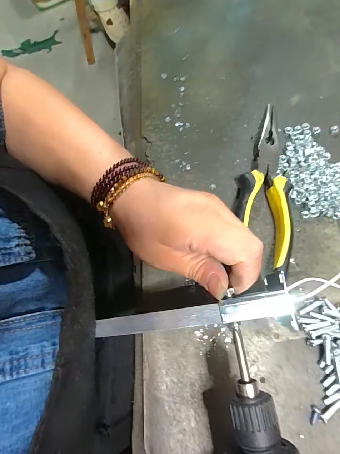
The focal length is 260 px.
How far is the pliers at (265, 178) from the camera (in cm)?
25.9
